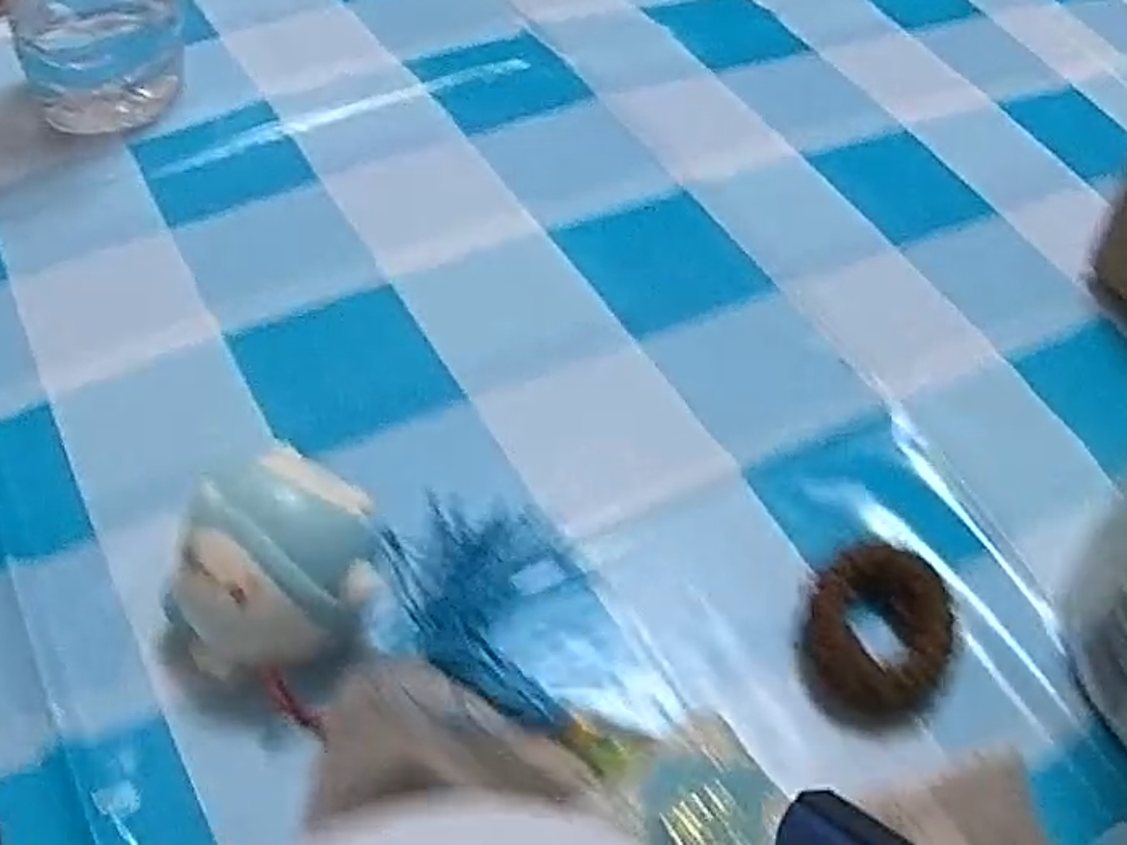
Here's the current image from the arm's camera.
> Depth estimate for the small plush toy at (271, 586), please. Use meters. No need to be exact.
0.27m or so.
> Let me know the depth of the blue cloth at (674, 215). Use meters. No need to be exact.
0.39m from the camera.
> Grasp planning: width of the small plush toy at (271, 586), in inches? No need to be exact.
2in, roughly.
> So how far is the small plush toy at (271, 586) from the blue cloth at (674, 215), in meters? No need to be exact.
They're about 0.21m apart.
